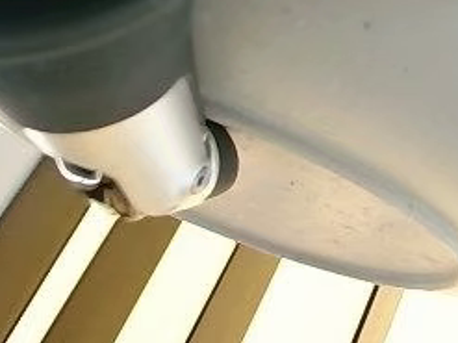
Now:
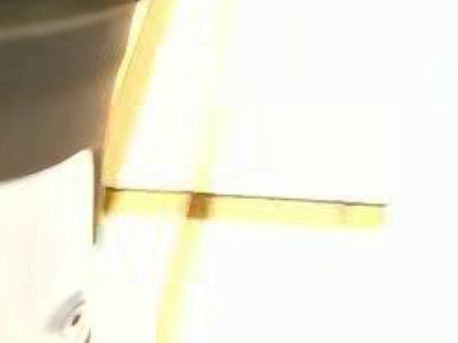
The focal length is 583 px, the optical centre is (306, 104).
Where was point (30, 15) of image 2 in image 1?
on the gripper
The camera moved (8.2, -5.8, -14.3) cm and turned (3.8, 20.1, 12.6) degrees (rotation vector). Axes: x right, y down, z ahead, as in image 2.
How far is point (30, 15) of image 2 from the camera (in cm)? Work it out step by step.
In image 1: it moves with the camera, so can't triangulate
Depth by eye ≈ 6.1 cm
